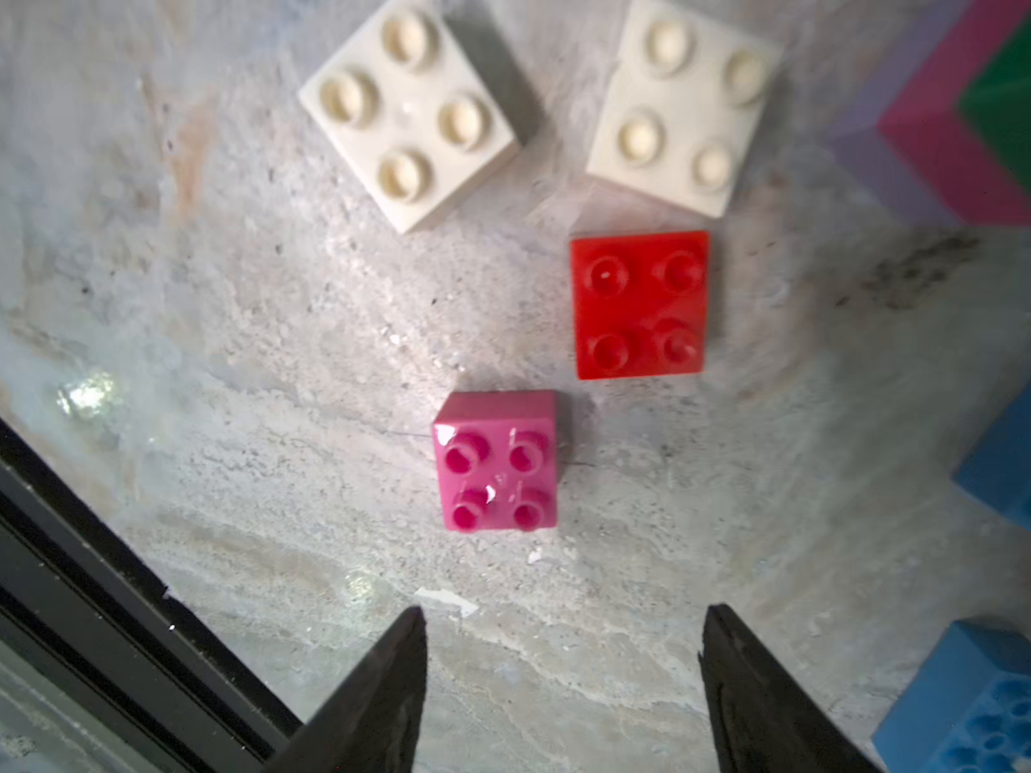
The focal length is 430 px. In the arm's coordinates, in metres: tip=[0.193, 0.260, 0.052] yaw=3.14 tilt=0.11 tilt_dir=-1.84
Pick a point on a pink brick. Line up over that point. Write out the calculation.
Pink brick: at (497, 461)
Spot straight below the gripper: (556, 492)
Offset right in the picture ≈ -0.016 m
Offset up in the picture ≈ 0.022 m
Picture right, in the arm's axes = (cos(yaw), sin(yaw)) = (cos(3.14), sin(3.14)) = (-1.000, 0.002)
Picture up, in the arm's axes = (-sin(yaw), cos(yaw)) = (-0.002, -1.000)
Move = offset right × picture right + offset up × picture up = -0.016 × (-1.000, 0.002) + 0.022 × (-0.002, -1.000) = (0.016, -0.022) m
Goal = tip + move = (0.193, 0.260) + (0.016, -0.022) = (0.209, 0.238) m
Length of the move = √(0.016² + (-0.022)²) = 0.027 m
Lined up before moving (within 0.02 m)? 0.027 ≥ 0.02, so no
